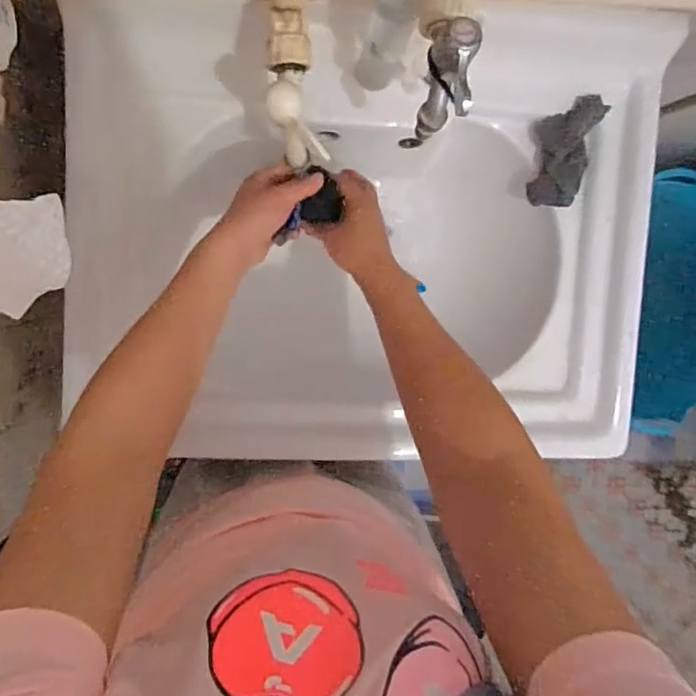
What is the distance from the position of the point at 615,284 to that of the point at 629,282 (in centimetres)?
1.4

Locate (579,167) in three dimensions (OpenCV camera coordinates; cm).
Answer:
(24.7, -19.5, 59.2)

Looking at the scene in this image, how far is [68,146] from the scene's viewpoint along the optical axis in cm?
50.7

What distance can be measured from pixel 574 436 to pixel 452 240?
0.886 ft

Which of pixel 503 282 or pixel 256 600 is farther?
pixel 503 282

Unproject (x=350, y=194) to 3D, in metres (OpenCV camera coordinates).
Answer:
(0.002, -0.150, 0.531)

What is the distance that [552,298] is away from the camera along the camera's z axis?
0.66 m

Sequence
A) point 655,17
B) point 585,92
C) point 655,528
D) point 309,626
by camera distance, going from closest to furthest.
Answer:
1. point 309,626
2. point 655,17
3. point 585,92
4. point 655,528

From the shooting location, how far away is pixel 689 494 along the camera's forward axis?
1.58 m

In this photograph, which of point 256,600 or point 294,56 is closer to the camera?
point 256,600

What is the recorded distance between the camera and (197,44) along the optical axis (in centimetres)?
50.0

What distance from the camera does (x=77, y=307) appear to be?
0.53 m

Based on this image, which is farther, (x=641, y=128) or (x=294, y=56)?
(x=641, y=128)

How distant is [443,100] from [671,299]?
113.6 cm

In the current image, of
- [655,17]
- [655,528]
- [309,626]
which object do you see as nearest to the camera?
[309,626]

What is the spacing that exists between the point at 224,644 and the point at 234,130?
0.47 metres

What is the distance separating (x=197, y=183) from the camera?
22.22 inches

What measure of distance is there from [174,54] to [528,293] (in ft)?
1.53

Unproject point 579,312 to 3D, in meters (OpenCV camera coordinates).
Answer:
(0.261, -0.042, 0.638)

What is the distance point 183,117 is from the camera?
0.53 m

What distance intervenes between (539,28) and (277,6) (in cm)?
33.2

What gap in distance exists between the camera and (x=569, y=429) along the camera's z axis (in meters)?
0.65

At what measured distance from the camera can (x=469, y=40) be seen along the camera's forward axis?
1.167 feet
